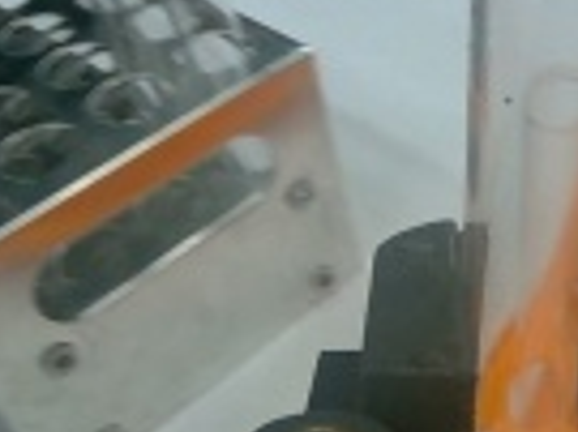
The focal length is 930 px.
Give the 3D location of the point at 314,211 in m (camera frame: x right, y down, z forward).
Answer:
(0.007, -0.001, 0.247)

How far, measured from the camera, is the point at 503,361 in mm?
85

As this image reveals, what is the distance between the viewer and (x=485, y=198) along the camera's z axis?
79 millimetres

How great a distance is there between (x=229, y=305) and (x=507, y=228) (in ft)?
0.56

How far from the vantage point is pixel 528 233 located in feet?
0.25

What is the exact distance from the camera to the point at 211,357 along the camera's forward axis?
245 millimetres

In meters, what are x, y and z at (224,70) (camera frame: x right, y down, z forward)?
(-0.013, -0.033, 0.222)

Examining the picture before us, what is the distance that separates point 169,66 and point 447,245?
0.14 metres

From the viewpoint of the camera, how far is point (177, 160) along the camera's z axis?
21.4 centimetres

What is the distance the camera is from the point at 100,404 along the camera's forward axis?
230 mm

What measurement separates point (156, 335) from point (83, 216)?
0.132 feet

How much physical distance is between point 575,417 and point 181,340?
160 mm

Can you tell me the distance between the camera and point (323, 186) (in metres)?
0.25

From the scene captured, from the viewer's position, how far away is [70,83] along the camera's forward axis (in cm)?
23.5

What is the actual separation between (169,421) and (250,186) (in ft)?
0.21

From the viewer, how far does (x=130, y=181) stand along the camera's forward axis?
0.688ft

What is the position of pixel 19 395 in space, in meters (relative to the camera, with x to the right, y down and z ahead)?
(-0.058, 0.040, 0.215)
